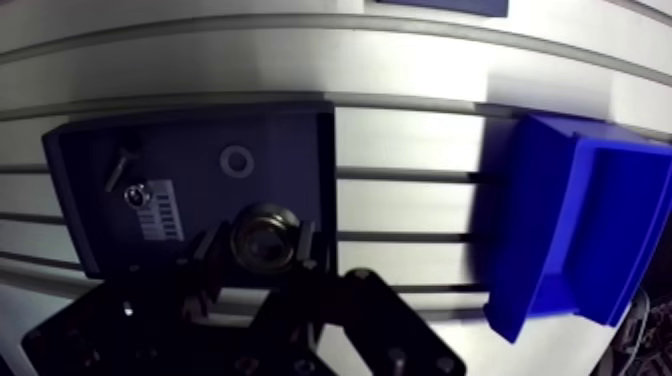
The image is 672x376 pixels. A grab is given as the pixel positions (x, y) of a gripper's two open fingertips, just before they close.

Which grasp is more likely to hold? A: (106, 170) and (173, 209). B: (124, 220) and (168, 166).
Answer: B

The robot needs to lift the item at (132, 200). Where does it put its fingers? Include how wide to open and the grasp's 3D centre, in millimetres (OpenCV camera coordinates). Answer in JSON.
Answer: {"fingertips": [[125, 207], [158, 175]], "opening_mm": 43, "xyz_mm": [-139, -5, 255]}

